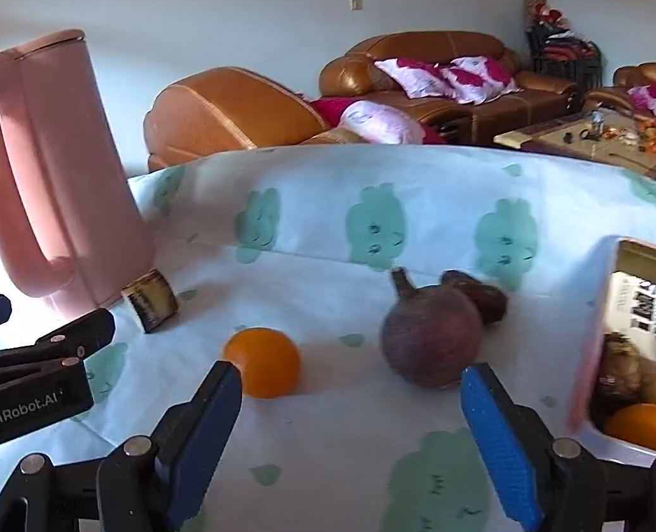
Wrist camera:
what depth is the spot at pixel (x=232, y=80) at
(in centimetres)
116.4 centimetres
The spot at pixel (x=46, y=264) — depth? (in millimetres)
195 millimetres
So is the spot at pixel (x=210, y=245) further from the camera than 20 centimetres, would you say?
yes
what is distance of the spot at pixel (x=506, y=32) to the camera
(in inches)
127.2 inches
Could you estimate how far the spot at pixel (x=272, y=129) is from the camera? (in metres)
1.069 metres
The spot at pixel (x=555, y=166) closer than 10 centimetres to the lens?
no
